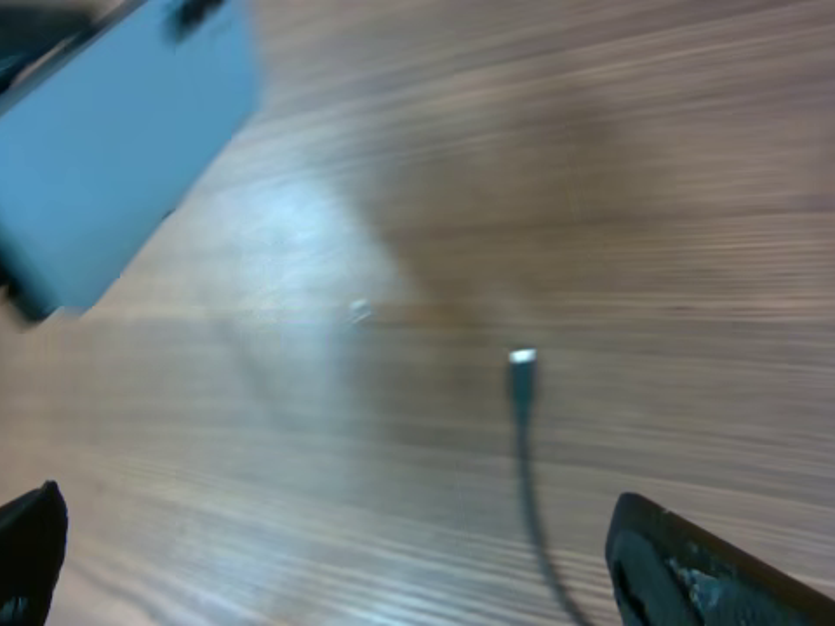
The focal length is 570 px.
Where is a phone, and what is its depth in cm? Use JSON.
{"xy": [70, 166], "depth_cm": 17.5}
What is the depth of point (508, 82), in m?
0.337
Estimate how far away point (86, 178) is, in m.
0.181
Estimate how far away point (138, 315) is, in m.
0.492
